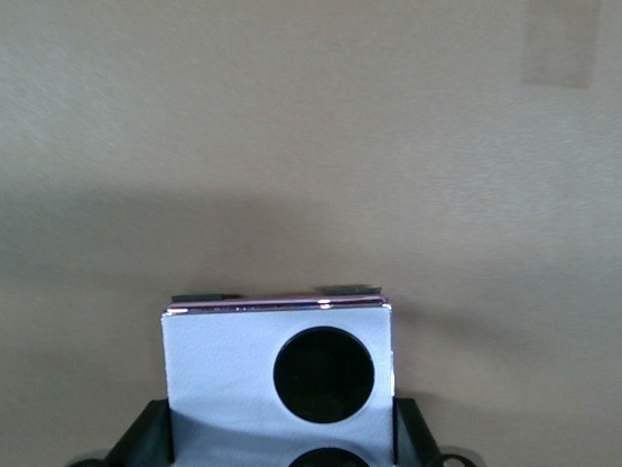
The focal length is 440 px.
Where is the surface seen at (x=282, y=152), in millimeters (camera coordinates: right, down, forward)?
(-10, -27, 148)

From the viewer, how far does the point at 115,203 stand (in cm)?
14.9

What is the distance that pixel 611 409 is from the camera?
6.05 inches

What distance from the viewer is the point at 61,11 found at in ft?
0.475

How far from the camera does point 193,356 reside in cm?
13.6

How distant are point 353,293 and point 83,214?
3.82 inches

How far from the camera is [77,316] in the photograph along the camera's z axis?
0.152 metres

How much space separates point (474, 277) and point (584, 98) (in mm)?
70

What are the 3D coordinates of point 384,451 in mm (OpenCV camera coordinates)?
(24, 70, 137)

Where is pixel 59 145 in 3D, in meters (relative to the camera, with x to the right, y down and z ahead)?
(-0.085, -0.030, 0.148)

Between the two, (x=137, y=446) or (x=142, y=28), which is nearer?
(x=137, y=446)

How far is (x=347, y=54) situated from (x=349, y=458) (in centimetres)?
13.2

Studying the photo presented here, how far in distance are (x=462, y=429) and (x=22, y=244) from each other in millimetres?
169

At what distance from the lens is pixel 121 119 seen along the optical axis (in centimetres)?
14.7

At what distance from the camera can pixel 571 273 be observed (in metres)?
0.151

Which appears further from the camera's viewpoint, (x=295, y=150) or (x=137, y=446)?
(x=295, y=150)

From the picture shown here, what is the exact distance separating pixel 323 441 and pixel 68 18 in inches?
6.36

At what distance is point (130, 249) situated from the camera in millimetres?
150

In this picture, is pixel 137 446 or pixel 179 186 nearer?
pixel 137 446

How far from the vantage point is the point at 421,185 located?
149mm

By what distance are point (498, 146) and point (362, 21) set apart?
0.062m
